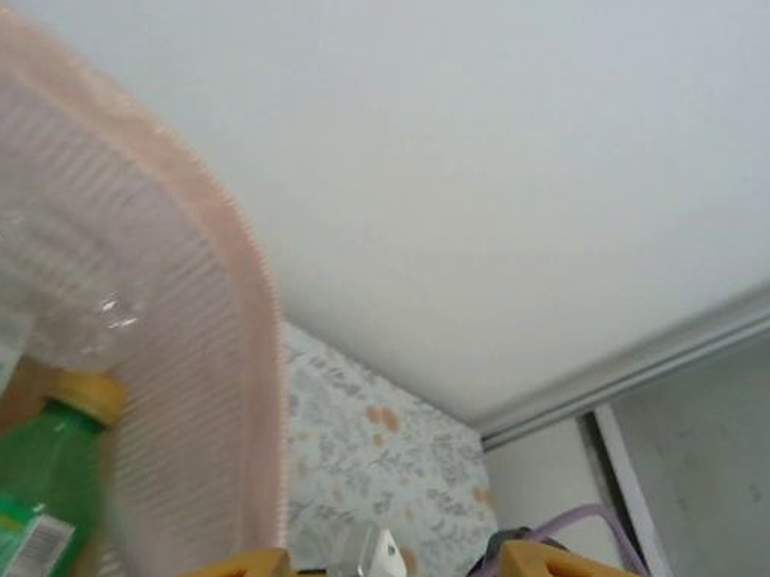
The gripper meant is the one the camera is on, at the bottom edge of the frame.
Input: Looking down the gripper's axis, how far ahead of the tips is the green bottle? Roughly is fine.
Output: 11 cm.
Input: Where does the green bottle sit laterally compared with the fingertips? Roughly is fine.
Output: Left 15 cm.
